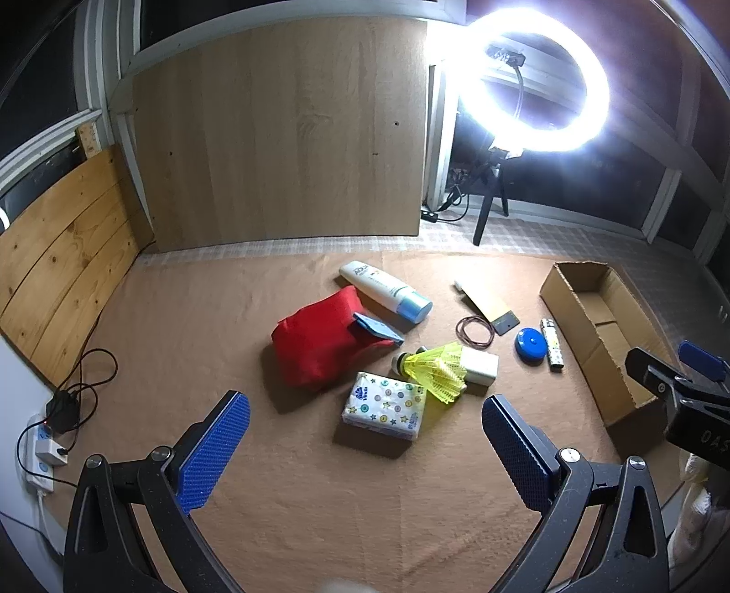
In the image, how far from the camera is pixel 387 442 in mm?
261

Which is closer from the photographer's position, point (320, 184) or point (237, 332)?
point (237, 332)

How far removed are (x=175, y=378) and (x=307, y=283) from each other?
0.778 feet

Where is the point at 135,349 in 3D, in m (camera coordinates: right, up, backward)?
(-0.355, -0.061, -0.320)

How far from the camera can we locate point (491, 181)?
451 mm

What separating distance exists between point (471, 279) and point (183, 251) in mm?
553

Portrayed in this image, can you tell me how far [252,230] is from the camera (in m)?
0.481

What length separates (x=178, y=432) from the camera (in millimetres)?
249

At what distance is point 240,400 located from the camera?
10.0 cm

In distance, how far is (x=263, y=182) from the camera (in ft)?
1.406

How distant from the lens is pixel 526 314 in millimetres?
377

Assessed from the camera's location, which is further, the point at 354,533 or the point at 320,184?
the point at 320,184

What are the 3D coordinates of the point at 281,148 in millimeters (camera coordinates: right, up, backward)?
(-141, 268, -395)

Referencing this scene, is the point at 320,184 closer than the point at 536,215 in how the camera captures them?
Yes

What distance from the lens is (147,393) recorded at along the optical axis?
276mm

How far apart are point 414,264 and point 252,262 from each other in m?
0.275

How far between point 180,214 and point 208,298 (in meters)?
0.212

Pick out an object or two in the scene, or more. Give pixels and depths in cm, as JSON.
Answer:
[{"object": "brown mat", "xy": [320, 502], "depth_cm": 21.7}]
